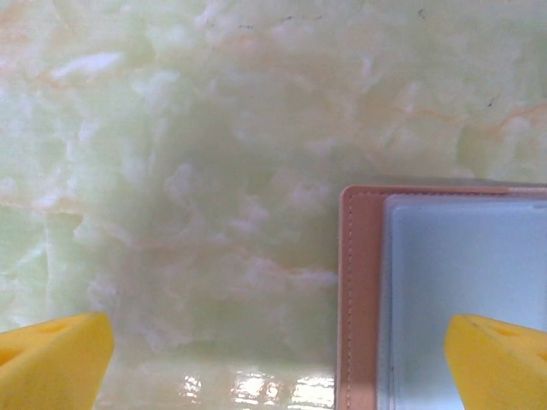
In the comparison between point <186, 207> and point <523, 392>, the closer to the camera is point <523, 392>.
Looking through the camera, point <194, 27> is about 133 millimeters away.
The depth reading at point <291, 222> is 126 millimeters.
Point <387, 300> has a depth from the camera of 117 millimeters.
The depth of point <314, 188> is 126 millimeters.
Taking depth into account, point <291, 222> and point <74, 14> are 123 millimeters apart.
